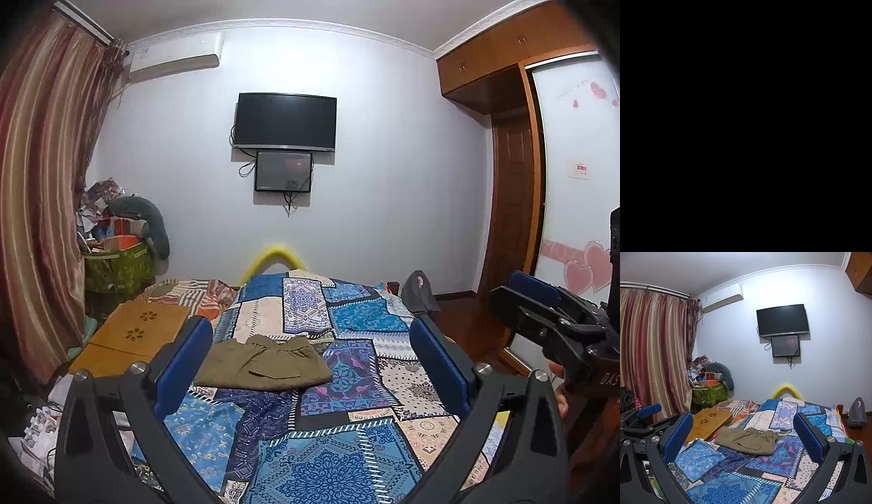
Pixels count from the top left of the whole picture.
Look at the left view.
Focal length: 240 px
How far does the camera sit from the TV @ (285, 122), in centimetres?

~153.3 centimetres

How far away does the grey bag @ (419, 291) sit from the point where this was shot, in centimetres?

~182.0 centimetres

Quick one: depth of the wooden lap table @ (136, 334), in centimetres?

~64.2 centimetres

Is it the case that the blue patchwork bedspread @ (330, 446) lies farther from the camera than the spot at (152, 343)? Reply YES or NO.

NO

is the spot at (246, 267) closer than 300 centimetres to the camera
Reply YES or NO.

YES

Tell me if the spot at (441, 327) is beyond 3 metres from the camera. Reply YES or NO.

NO

